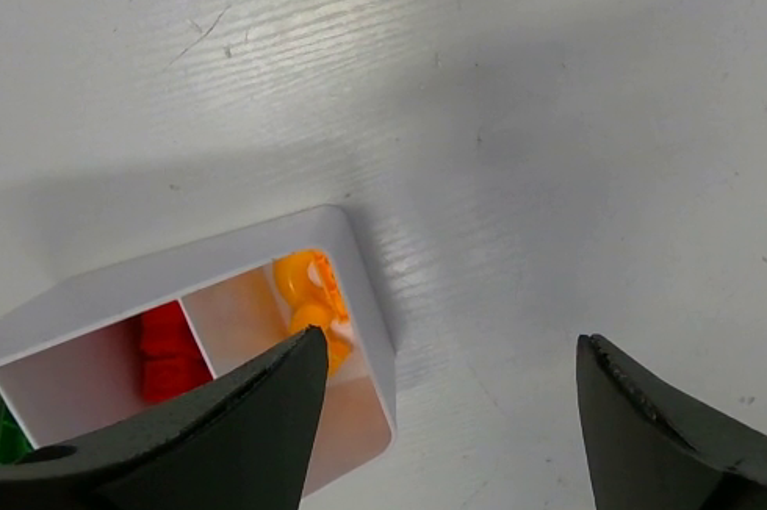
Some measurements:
Tell me the distance from the viewpoint to the white three-compartment tray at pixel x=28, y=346. Use a full sentence.

From the viewpoint of this photo, the white three-compartment tray is 18.5 cm away.

Is the white three-compartment tray sitting left or right of the fingertips? Use a full sentence.

The side of the gripper that the white three-compartment tray is on is the left.

